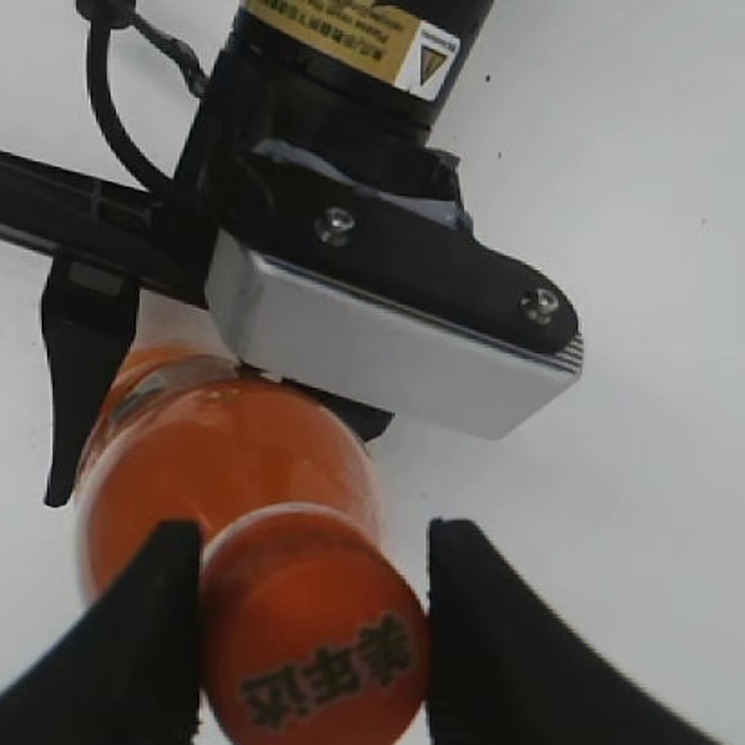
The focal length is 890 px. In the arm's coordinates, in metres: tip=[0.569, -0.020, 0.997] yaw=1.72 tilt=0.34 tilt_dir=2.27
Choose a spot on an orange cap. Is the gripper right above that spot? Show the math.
Orange cap: pixel (312, 664)
Where the gripper would land: (318, 590)
Gap right in the picture ≈ -0.006 m
Gap up in the picture ≈ -0.003 m
Picture right, in the arm's axes = (cos(yaw), sin(yaw)) = (cos(1.72), sin(1.72)) = (-0.149, 0.989)
Picture up, in the arm's axes = (-sin(yaw), cos(yaw)) = (-0.989, -0.149)
Move = gap right × picture right + gap up × picture up = -0.006 × (-0.149, 0.989) + (-0.003) × (-0.989, -0.149) = (0.004, -0.005) m
Target = tip + move = (0.569, -0.020) + (0.004, -0.005) = (0.573, -0.025) m
Length of the move = √(0.004² + (-0.005)²) = 0.006 m
Lined up (within 0.02 m)? 0.006 < 0.02, so yes
